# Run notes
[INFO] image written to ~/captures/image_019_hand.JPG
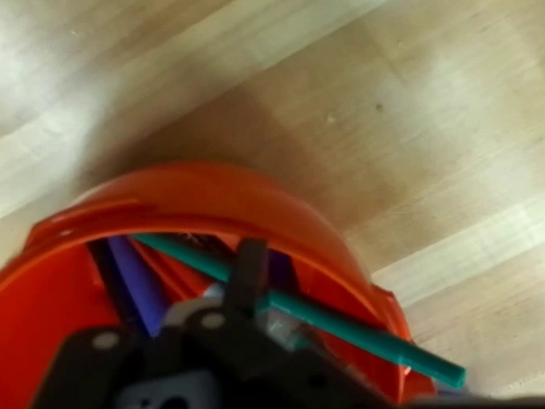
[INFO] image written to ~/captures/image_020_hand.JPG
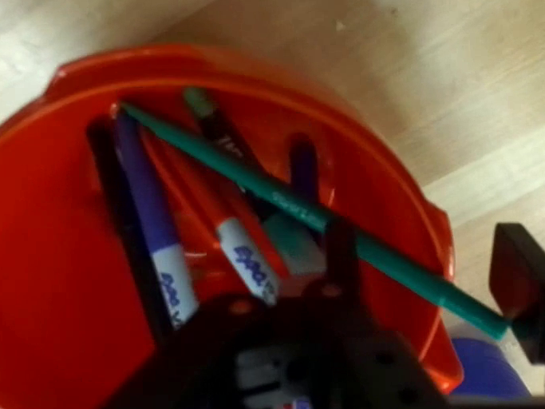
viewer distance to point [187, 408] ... 92 millimetres
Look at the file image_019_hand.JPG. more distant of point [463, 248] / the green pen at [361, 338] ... point [463, 248]
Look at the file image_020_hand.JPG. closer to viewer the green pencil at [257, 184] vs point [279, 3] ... the green pencil at [257, 184]
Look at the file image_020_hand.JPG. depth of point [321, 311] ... 117 millimetres
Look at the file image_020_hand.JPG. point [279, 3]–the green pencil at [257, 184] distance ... 70 millimetres
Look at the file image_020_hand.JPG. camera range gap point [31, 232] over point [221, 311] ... 82 millimetres
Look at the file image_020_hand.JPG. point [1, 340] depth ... 189 millimetres
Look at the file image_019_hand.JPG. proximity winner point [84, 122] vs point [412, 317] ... point [84, 122]
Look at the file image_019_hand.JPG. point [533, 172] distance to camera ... 239 millimetres
